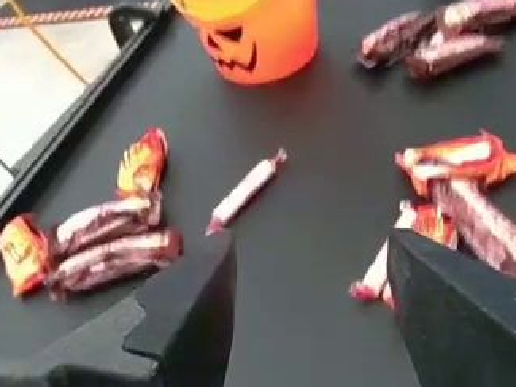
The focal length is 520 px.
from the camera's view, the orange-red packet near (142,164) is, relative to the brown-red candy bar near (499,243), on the left.
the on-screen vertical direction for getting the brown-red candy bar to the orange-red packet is up
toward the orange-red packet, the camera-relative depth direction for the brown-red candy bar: farther
